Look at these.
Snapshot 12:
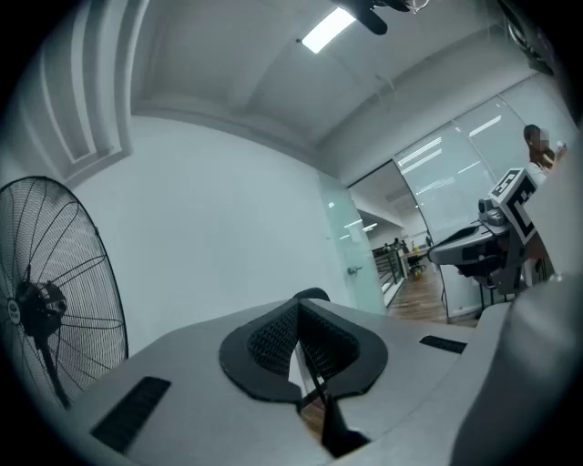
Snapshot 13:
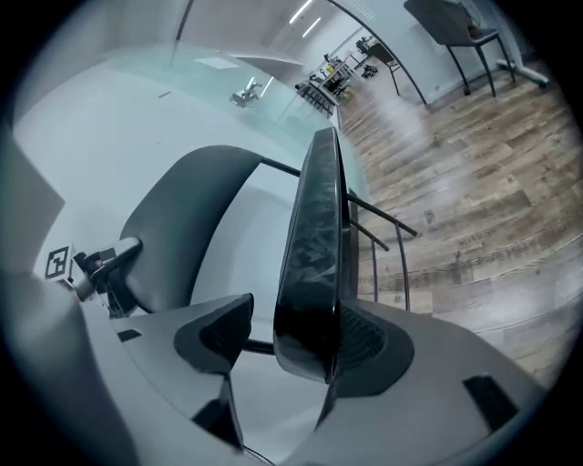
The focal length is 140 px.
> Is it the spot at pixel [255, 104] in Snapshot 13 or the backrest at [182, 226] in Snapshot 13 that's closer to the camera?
From the camera's viewpoint, the closer of the spot at pixel [255, 104] in Snapshot 13 and the backrest at [182, 226] in Snapshot 13 is the backrest at [182, 226] in Snapshot 13.
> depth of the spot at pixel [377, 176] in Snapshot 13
Measured from the camera, the spot at pixel [377, 176] in Snapshot 13 is 0.97 meters away.
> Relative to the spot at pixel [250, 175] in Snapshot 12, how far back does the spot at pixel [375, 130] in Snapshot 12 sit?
The front-to-back separation from the spot at pixel [250, 175] in Snapshot 12 back to the spot at pixel [375, 130] in Snapshot 12 is 0.62 meters.
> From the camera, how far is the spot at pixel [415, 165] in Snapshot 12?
In camera coordinates, the spot at pixel [415, 165] in Snapshot 12 has a depth of 1.48 meters.
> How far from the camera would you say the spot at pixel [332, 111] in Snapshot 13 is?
Looking through the camera, the spot at pixel [332, 111] in Snapshot 13 is about 2.69 meters away.
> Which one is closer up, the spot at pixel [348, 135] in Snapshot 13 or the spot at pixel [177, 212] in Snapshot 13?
Comparing the spot at pixel [348, 135] in Snapshot 13 and the spot at pixel [177, 212] in Snapshot 13, the smaller distance from the camera belongs to the spot at pixel [177, 212] in Snapshot 13.
